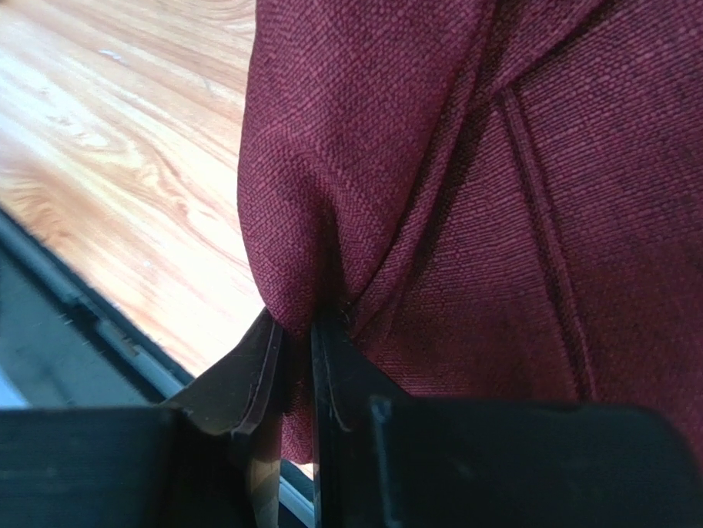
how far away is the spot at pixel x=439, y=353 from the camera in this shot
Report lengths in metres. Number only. 0.134
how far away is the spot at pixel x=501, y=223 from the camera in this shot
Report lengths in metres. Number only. 0.115
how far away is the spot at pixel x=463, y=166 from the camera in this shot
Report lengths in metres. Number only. 0.115
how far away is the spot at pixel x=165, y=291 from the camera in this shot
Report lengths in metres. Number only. 0.205
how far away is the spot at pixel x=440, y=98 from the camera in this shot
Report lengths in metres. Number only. 0.104
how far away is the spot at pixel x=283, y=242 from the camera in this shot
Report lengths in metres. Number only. 0.114
